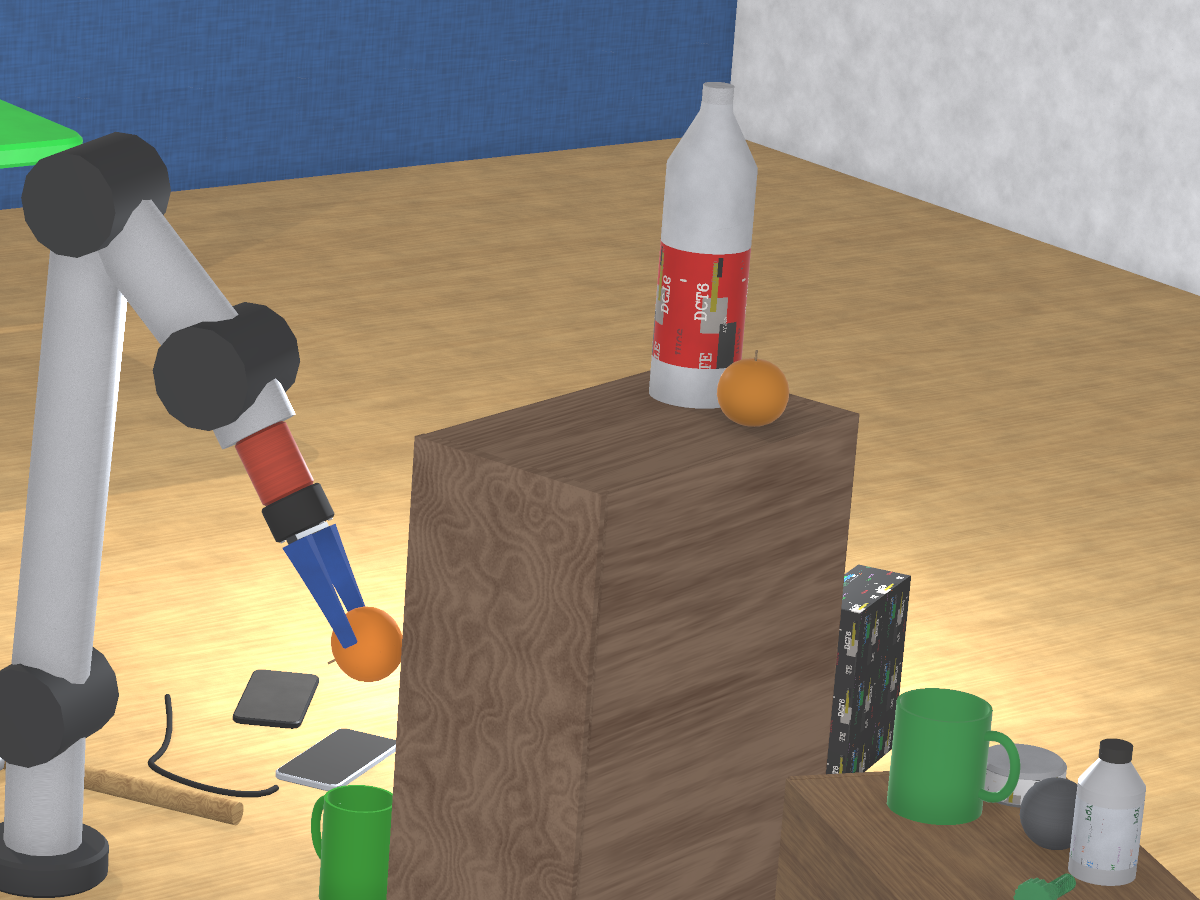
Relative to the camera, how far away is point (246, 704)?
464.6cm

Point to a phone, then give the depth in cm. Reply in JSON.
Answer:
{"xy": [337, 759], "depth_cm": 450.7}

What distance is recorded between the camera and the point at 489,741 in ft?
12.769

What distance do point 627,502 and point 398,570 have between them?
1401mm

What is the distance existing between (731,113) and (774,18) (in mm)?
3532

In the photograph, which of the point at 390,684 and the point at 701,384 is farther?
the point at 390,684

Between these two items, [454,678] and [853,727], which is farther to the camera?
[853,727]

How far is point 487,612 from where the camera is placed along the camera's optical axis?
3863 mm

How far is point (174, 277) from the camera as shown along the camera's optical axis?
3.926 metres

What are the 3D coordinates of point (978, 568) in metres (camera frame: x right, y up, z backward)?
(0.485, -0.152, -5.316)

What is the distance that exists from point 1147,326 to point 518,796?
2.851m

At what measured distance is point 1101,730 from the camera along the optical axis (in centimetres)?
478.4

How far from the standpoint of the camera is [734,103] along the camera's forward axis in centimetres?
760.1

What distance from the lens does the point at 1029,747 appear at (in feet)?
13.033

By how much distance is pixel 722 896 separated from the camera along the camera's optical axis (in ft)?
13.328

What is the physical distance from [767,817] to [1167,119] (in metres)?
2.896

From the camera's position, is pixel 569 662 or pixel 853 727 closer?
pixel 569 662

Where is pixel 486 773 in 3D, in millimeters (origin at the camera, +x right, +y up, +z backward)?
(-107, -304, -3902)
